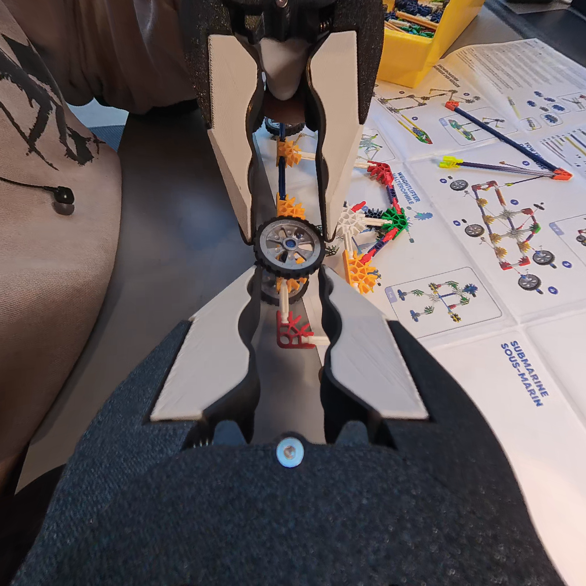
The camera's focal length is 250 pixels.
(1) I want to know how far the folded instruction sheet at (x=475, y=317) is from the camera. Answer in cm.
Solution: Close to 18.4cm.
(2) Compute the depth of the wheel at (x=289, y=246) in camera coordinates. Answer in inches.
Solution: Maybe 6.1in.
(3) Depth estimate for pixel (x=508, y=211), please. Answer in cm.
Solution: Somewhere near 22.6cm.
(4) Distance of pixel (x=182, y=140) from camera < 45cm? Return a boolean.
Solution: true
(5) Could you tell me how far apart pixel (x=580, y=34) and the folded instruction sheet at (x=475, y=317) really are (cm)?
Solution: Just about 52.4cm.
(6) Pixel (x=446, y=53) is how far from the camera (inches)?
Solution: Depth: 14.1in.
